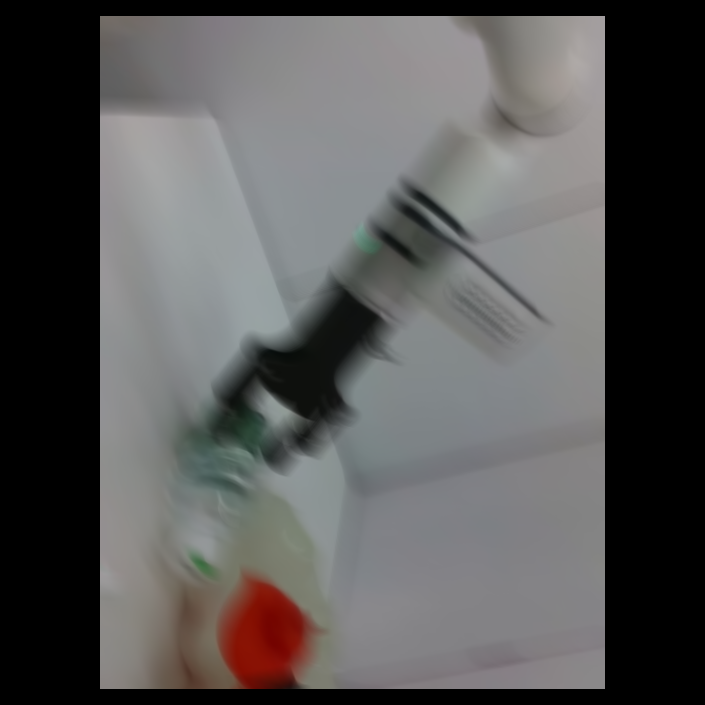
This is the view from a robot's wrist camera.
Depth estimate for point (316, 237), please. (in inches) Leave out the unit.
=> 35.2
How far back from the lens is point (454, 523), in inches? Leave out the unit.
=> 33.8
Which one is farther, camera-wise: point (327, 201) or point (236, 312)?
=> point (327, 201)
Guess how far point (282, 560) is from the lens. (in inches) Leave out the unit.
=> 21.8
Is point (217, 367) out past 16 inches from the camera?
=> Yes.
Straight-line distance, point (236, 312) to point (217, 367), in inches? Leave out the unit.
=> 4.5
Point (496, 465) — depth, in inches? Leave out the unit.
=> 37.6
